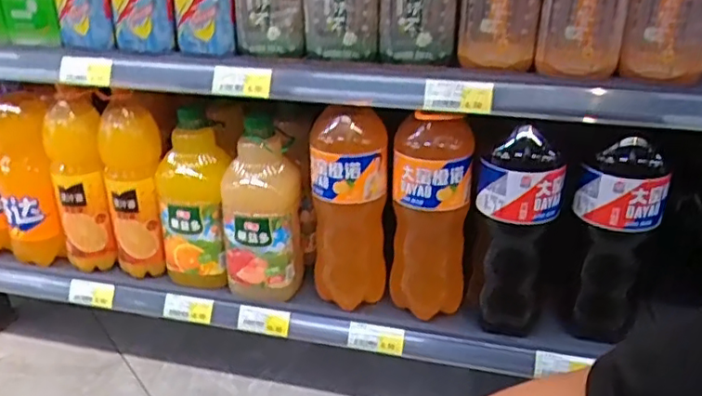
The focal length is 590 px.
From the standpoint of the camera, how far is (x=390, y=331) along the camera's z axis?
0.890 m

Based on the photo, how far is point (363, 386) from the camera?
98.6cm

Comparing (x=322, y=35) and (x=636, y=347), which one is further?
(x=322, y=35)

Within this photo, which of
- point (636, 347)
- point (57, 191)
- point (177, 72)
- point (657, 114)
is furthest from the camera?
point (57, 191)

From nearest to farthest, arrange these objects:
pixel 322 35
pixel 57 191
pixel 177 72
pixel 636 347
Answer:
1. pixel 636 347
2. pixel 322 35
3. pixel 177 72
4. pixel 57 191

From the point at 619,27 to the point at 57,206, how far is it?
0.896 metres

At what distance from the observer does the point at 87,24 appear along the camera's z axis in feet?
2.790

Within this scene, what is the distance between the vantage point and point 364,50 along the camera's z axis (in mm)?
763

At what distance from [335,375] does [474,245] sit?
342 mm

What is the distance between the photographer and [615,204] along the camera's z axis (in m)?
0.726

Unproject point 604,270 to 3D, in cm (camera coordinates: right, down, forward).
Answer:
(33.4, 9.5, 77.9)

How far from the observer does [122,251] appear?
1007mm

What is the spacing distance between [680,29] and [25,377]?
3.753 feet

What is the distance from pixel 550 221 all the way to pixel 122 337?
0.826 metres

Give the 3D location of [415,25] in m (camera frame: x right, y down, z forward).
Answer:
(0.079, -0.212, 0.729)

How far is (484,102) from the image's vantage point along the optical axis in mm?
708

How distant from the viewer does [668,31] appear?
64.7 centimetres

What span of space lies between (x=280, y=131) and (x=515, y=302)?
423 mm

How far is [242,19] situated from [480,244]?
441 millimetres

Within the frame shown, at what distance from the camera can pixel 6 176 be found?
3.278 feet

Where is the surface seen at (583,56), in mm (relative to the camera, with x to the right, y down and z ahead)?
(262, -160, 667)

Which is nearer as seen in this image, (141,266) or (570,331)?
(570,331)
